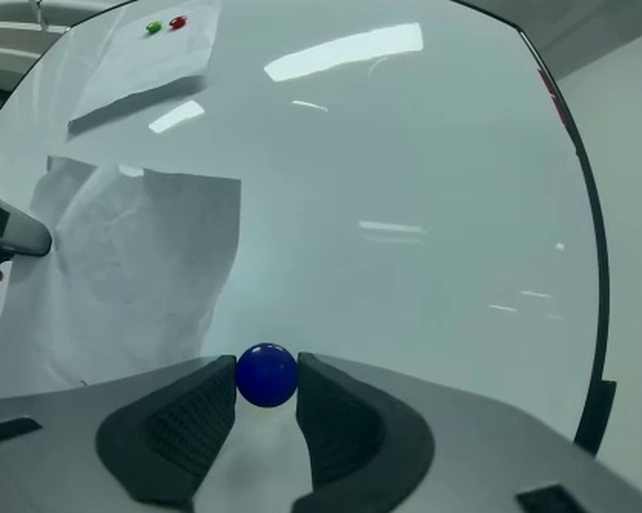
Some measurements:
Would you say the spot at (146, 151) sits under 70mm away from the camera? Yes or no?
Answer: no
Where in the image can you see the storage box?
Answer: This photo doesn't show any storage box.
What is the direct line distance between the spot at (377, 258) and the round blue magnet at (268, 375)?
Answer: 94mm
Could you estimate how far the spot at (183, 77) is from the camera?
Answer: 168mm
